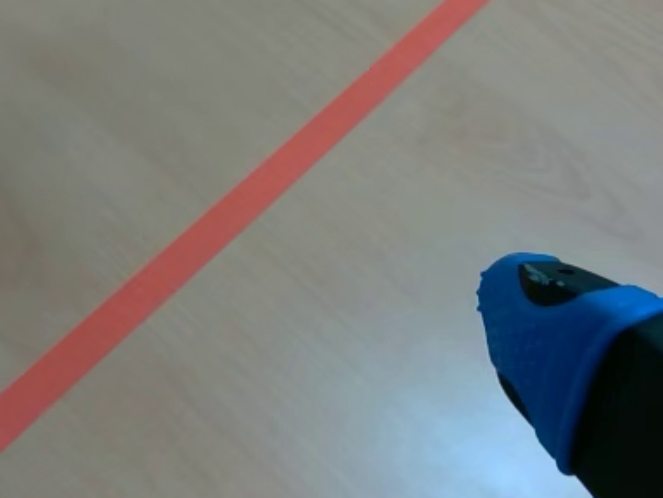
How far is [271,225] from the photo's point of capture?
342 mm

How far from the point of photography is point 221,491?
280 mm

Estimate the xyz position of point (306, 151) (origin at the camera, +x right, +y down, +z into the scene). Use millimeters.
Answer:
(-14, -52, 366)

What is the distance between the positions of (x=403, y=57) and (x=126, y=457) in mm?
270

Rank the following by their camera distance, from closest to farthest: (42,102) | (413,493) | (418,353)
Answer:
(413,493)
(418,353)
(42,102)

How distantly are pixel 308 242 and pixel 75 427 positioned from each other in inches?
5.51

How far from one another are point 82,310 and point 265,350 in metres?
0.09

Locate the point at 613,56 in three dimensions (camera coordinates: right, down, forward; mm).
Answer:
(171, -118, 428)

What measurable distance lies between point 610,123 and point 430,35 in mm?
116

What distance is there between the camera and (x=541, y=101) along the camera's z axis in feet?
1.32

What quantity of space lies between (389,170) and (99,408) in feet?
0.63

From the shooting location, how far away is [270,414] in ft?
0.98

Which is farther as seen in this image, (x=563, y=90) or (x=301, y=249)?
(x=563, y=90)

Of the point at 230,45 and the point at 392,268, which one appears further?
the point at 230,45

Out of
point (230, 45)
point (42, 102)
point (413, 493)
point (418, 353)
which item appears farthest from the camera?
point (230, 45)

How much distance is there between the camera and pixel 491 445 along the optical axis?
1.009ft

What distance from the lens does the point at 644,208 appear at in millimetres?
378

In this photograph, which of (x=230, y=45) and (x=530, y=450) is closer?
(x=530, y=450)

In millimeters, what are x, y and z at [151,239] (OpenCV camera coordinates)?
(-90, -5, 329)

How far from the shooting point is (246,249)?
1.095ft

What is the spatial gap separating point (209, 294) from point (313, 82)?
0.14m

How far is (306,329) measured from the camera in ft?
1.05

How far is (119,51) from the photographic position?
1.247 ft
